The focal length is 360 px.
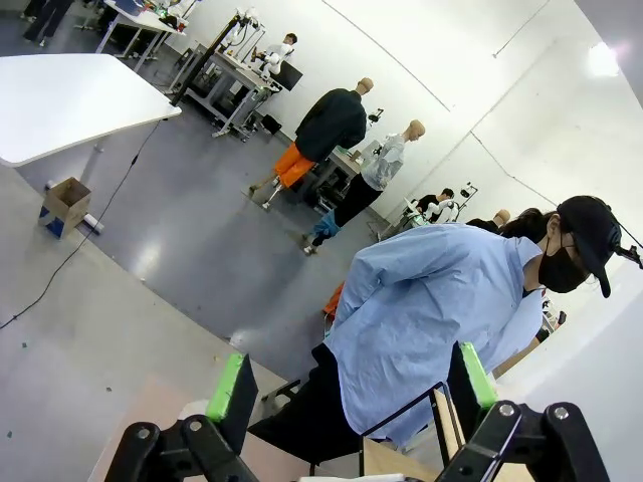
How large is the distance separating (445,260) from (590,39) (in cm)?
634.3

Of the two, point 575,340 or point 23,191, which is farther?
point 575,340

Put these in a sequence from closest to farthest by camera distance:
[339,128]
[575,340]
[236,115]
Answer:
[575,340], [339,128], [236,115]

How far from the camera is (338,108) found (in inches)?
125.44

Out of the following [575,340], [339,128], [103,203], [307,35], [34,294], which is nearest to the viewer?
[34,294]

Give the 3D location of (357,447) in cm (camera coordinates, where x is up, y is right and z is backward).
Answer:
(-62.1, 10.7, -100.5)

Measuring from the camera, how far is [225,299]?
2.260 m

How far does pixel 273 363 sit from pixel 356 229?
121.49 inches

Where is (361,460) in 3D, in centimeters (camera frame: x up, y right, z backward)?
(-39.7, 7.2, -59.3)

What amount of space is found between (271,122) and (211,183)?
2.687m

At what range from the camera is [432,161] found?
5.656m

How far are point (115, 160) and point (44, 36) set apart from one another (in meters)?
2.021

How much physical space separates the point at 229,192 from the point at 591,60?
566.9 centimetres

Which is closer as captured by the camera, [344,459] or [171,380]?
[171,380]

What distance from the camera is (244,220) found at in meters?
3.175

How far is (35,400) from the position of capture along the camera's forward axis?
98.9 centimetres

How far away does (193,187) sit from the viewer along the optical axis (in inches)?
116.53

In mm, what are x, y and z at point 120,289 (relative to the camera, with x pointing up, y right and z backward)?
(-228, -1064, -1705)

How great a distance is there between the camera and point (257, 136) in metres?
5.176

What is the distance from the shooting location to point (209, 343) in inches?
74.60

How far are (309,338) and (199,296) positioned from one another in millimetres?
860

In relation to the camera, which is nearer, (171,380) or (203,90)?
(171,380)

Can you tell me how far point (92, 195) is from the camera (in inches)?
79.05
